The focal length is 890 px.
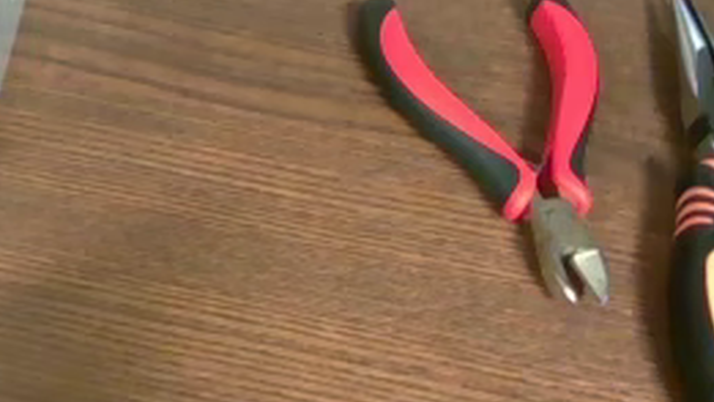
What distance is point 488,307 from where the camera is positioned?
0.248m

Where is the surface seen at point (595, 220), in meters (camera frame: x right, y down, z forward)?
(0.065, 0.005, 0.272)

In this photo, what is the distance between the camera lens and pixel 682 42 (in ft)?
1.010

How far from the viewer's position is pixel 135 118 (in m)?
0.253

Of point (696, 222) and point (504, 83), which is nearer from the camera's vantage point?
point (696, 222)

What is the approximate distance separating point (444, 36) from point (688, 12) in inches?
3.15

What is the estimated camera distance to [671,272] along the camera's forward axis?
260 millimetres

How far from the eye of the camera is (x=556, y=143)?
27.0 centimetres

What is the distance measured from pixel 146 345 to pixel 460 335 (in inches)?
3.18

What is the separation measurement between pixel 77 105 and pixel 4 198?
0.038 m

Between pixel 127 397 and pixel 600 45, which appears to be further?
pixel 600 45

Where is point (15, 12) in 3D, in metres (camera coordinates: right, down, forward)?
(-0.101, -0.056, 0.248)

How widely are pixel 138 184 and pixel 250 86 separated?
0.050 m

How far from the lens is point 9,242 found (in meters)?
0.223

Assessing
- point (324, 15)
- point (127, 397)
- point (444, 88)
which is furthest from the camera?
point (324, 15)

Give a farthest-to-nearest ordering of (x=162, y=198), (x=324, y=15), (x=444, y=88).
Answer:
(x=324, y=15) > (x=444, y=88) > (x=162, y=198)

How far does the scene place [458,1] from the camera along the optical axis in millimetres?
311

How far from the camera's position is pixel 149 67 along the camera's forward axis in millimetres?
265

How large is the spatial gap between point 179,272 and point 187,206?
0.067ft

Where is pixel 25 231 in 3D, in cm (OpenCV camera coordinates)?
(-8.8, 0.9, 22.6)

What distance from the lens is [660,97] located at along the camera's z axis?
30.5 cm

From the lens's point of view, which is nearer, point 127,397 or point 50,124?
point 127,397

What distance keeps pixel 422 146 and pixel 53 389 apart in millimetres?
128
